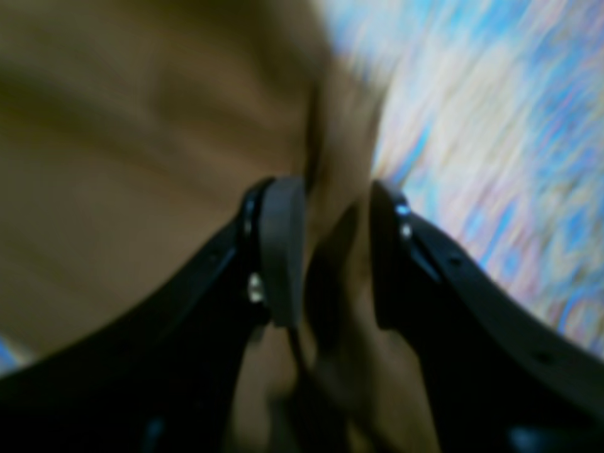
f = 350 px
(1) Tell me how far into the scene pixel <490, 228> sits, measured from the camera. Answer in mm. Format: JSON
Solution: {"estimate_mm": 225}
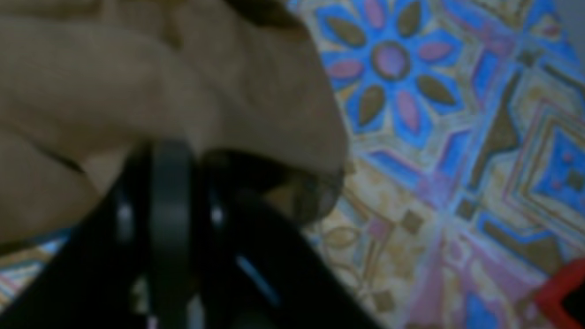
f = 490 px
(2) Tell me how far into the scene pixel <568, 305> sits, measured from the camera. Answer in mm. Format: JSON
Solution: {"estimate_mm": 205}
